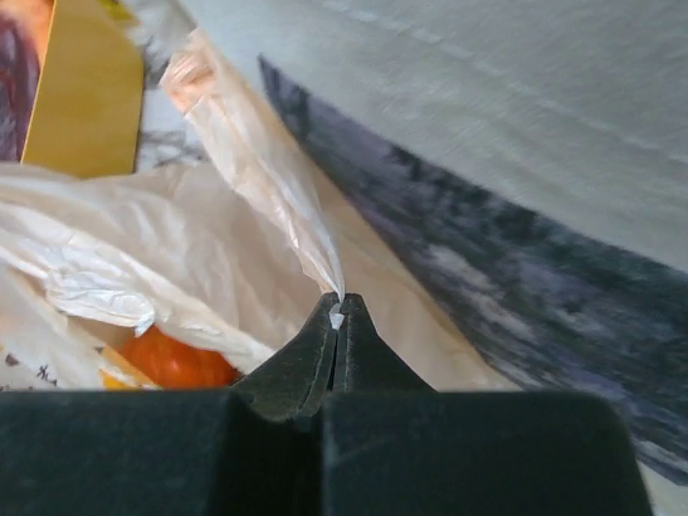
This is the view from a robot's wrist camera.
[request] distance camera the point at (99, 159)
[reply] approx. 38.2 centimeters
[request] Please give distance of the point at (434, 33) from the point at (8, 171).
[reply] approx. 22.8 centimeters
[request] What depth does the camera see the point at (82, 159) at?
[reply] approx. 36.2 centimeters
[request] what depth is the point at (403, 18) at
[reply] approx. 7.4 centimeters
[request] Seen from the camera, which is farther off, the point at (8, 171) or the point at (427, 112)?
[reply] the point at (8, 171)
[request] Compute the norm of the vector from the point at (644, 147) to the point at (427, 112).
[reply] approx. 3.7 centimeters
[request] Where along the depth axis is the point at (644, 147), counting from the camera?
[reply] approx. 6.2 centimeters
